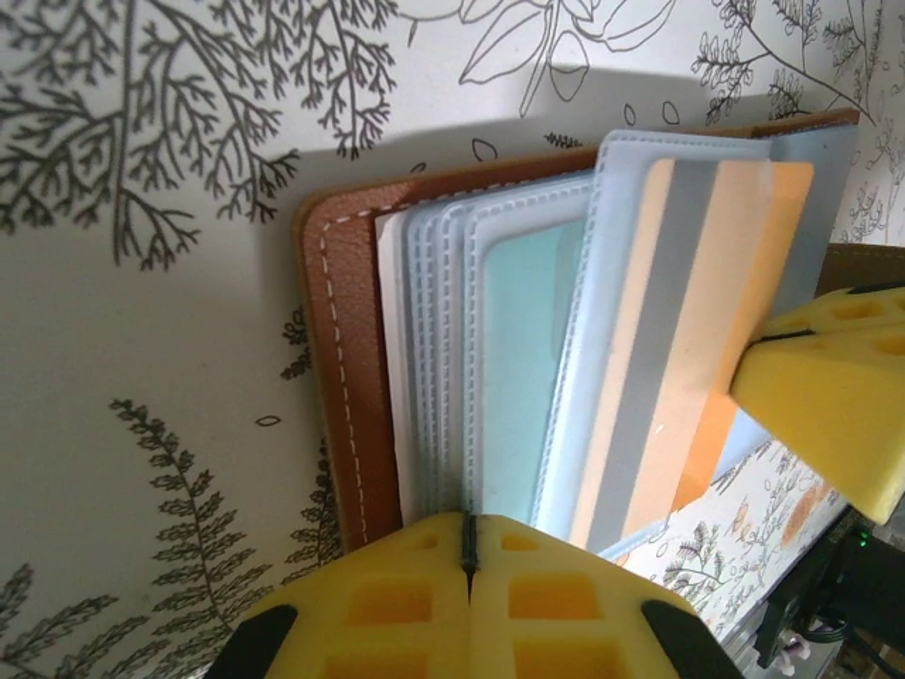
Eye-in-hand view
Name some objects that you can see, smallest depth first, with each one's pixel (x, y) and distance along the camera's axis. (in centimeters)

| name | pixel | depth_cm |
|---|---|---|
| brown leather card holder | [334, 231] | 6.4 |
| teal card | [529, 279] | 7.7 |

